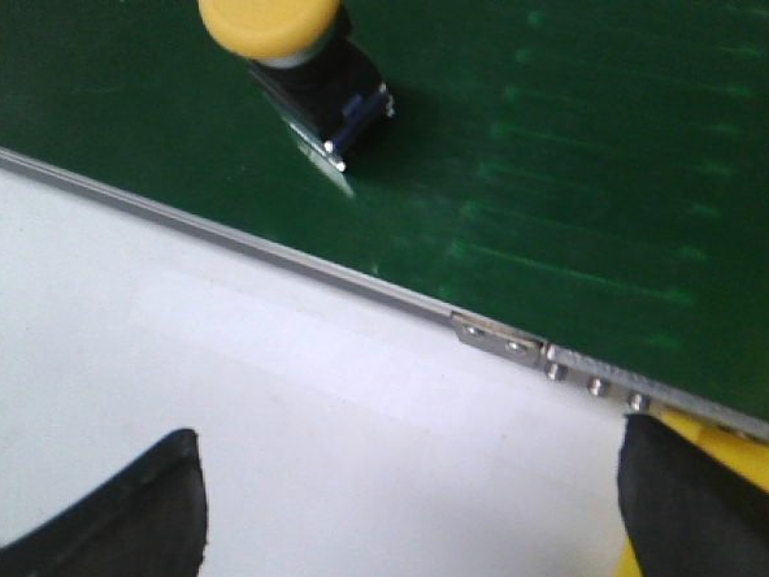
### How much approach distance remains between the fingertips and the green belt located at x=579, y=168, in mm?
Something like 125 mm.

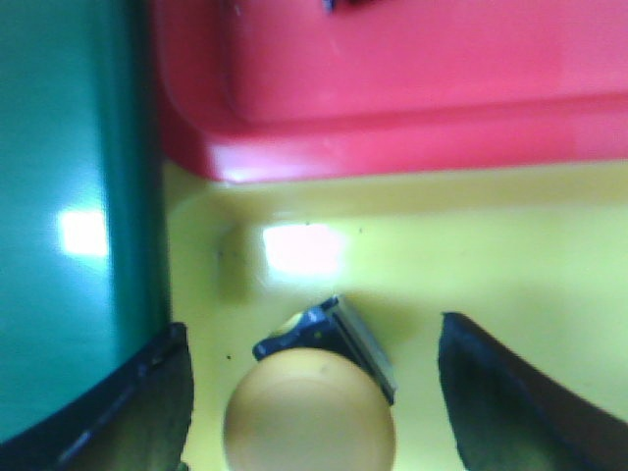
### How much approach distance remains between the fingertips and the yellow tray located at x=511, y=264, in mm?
Something like 62 mm.

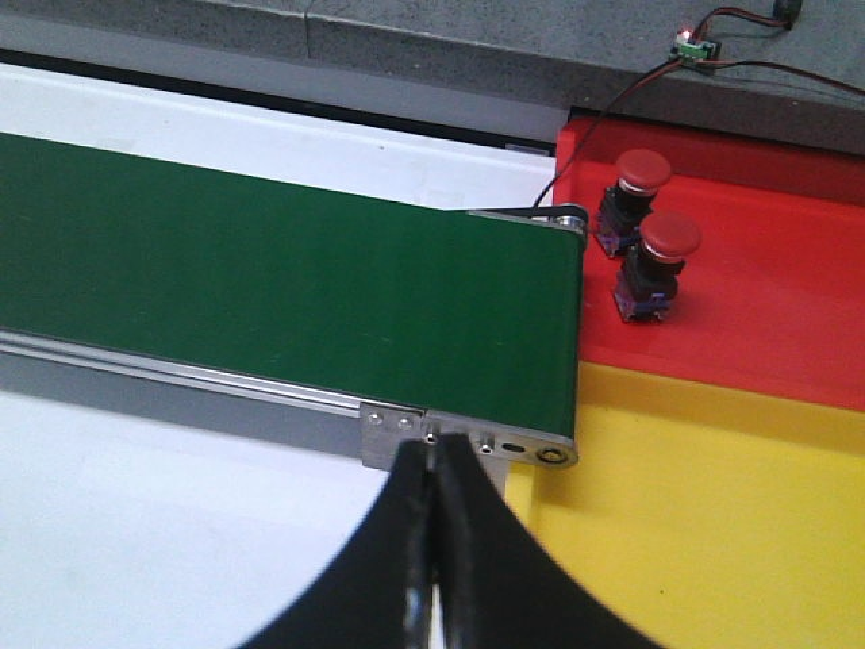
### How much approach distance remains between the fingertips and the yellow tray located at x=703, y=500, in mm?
Something like 230 mm.

